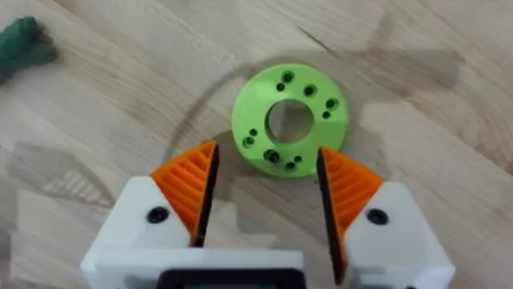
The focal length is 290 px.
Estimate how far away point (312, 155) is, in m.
0.22
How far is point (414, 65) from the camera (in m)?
0.22
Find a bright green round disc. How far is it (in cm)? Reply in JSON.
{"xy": [287, 81], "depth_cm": 21.9}
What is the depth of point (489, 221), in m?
0.24
